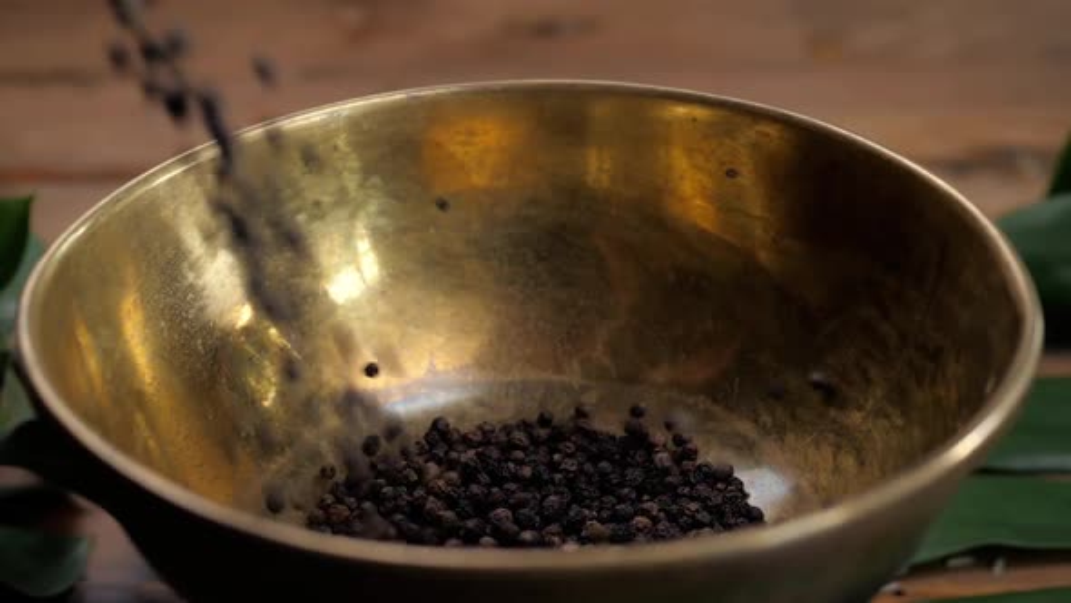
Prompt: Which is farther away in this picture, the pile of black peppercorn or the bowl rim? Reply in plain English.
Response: In this photo, of the pile of black peppercorn and the bowl rim, the more distant one is the pile of black peppercorn.

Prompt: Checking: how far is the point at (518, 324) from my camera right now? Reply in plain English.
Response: From the look of it, the point at (518, 324) is 55.4 centimeters from the camera.

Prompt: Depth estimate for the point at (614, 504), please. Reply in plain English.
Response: The point at (614, 504) sits 49.2 centimeters from the camera.

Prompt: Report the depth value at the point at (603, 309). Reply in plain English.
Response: Seen from the camera, the point at (603, 309) lies at a depth of 55.1 centimeters.

